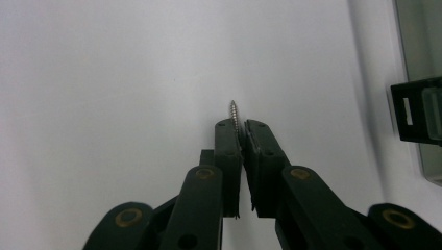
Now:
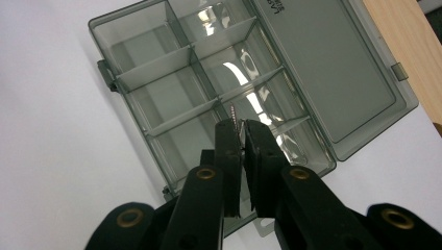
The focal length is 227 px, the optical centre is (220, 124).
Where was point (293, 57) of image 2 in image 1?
out of view
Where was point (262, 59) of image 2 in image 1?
out of view
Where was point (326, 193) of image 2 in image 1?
on the gripper
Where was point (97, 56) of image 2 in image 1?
out of view
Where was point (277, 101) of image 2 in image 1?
out of view
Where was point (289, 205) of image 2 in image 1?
on the gripper
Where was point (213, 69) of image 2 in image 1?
out of view
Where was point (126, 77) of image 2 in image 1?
out of view
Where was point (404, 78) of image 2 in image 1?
out of view
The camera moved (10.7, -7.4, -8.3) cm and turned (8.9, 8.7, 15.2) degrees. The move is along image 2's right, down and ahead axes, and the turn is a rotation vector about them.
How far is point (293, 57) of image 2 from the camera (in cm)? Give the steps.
In image 1: out of view, so can't triangulate
Depth by eye ≈ 23.5 cm
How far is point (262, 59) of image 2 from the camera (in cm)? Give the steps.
In image 1: out of view, so can't triangulate
Depth by eye ≈ 23.3 cm
